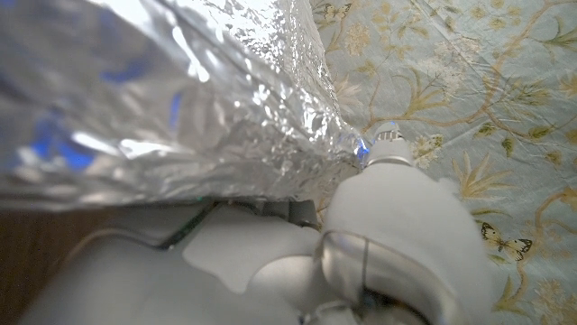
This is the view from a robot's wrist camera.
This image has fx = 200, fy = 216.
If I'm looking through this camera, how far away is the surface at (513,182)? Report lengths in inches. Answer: It's roughly 16.5 inches from the lens.
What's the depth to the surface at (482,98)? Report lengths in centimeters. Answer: Depth: 45.2 centimeters.
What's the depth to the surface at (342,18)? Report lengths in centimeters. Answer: Somewhere near 59.8 centimeters.
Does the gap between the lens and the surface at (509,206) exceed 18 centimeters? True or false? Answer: true
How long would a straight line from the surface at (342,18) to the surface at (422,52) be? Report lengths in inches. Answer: Close to 9.7 inches.
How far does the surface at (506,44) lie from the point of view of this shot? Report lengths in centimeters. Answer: Around 45.6 centimeters.
